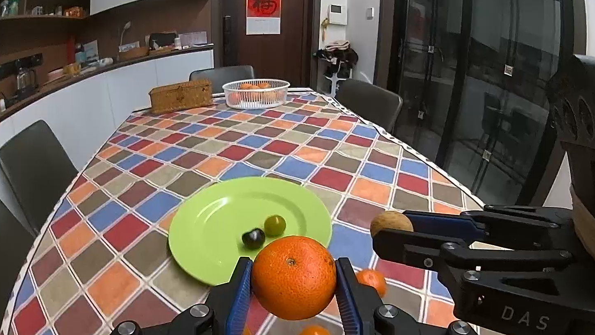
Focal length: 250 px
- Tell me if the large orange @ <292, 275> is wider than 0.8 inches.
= yes
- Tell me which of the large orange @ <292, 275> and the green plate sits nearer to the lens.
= large orange
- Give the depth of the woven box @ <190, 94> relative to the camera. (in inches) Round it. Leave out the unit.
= 34
